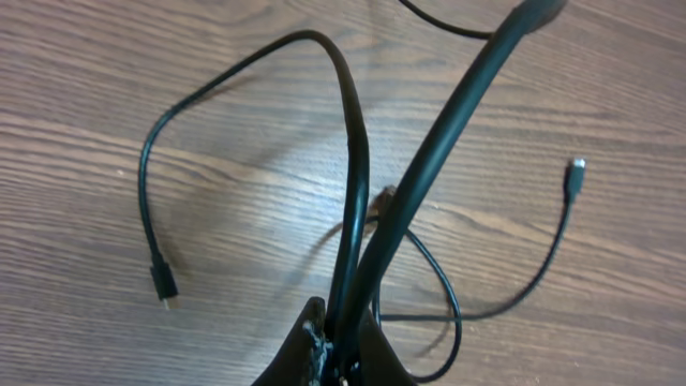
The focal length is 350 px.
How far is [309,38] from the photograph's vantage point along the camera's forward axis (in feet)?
0.870

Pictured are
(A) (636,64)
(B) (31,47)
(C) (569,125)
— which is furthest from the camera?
(A) (636,64)

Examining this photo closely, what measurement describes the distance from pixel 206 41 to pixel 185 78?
3.1 cm

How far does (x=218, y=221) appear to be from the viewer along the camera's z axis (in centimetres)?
24.4

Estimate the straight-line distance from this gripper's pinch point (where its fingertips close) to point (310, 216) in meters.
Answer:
0.167

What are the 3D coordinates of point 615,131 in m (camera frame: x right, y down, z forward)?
(0.262, -0.060, 0.332)

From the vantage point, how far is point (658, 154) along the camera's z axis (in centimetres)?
34.3

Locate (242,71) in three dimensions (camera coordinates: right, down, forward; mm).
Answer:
(-74, -89, 253)

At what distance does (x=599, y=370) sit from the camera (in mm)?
314

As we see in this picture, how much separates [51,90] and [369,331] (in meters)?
0.265

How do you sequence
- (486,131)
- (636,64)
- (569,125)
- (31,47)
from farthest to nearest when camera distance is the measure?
(636,64), (569,125), (486,131), (31,47)

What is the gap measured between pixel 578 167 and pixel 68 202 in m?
0.405

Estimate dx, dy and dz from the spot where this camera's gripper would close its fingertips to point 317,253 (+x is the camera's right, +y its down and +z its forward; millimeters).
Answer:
(-19, 11, 164)

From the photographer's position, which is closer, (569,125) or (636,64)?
(569,125)

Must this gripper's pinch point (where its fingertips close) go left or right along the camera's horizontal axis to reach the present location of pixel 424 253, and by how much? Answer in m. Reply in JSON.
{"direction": "right", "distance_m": 0.065}

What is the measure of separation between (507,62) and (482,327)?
0.230 meters

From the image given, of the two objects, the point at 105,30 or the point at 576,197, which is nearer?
the point at 105,30

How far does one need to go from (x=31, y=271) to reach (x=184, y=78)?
0.515ft

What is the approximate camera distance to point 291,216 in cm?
25.6

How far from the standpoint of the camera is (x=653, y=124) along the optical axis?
344 mm

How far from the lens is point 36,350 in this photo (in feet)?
0.705

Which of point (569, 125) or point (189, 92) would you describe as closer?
point (189, 92)

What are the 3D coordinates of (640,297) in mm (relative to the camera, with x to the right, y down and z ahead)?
(283, 99, 329)

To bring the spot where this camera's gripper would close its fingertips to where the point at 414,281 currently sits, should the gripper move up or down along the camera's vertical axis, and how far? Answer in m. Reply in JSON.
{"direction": "down", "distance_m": 0.036}

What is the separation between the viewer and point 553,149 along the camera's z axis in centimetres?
31.4

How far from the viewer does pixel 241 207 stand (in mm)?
248
